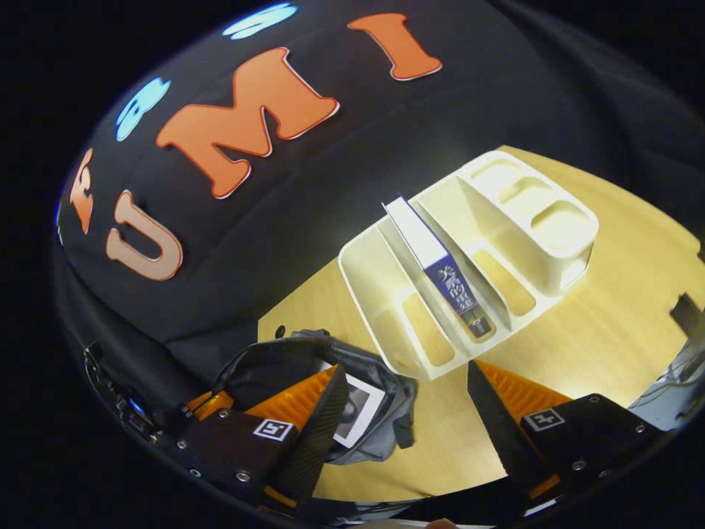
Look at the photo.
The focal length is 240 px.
Query: Looking at this photo, what's the depth of point (367, 282)?
(1) 674 mm
(2) 401 mm
Result: 2
Query: What's the camera's distance to point (457, 109)?
(1) 732 mm
(2) 436 mm
Result: 2
Query: If I drew a straight line from point (367, 282) to point (457, 109), how long would it be?
(1) 550 mm
(2) 297 mm
Result: 1
